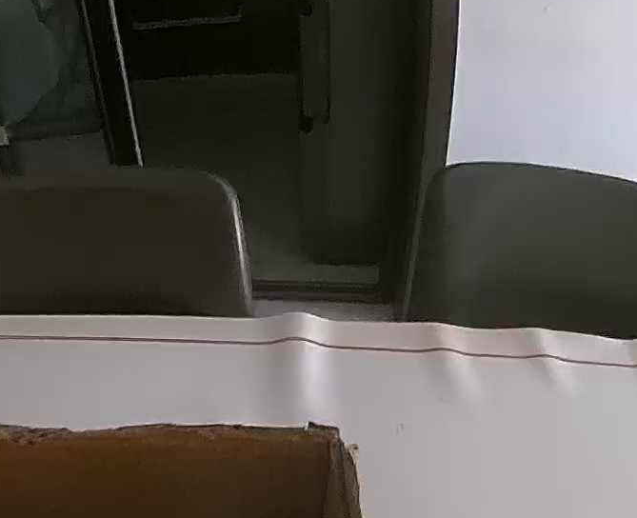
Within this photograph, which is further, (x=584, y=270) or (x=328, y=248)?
(x=328, y=248)

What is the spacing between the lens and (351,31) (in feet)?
4.54

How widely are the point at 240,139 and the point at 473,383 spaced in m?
2.19

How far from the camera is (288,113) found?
276.6 cm

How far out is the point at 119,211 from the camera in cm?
50.0

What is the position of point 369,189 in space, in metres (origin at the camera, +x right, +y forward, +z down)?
(0.147, 1.636, -0.197)

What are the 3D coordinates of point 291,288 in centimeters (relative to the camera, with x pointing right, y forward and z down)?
(-7.7, 169.3, 8.4)

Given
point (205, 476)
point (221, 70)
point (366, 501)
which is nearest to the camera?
point (205, 476)

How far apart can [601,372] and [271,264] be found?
1.35 meters

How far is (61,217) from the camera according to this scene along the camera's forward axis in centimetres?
50.0

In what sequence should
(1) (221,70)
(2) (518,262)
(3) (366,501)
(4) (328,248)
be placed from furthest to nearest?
(1) (221,70), (4) (328,248), (2) (518,262), (3) (366,501)

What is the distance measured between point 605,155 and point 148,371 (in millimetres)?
1259

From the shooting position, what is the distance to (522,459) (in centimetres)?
40.9

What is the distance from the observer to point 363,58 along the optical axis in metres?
1.42

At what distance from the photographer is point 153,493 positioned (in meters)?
0.25

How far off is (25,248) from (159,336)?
6.25 inches

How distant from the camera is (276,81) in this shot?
3120 mm

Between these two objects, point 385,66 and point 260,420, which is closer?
point 260,420

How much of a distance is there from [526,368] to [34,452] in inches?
15.89

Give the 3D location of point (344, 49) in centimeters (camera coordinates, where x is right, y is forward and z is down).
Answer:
(8.4, 141.0, -52.7)

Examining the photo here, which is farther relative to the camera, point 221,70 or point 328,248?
point 221,70

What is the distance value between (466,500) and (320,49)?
126.2 centimetres

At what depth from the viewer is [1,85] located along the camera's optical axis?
50.23 inches
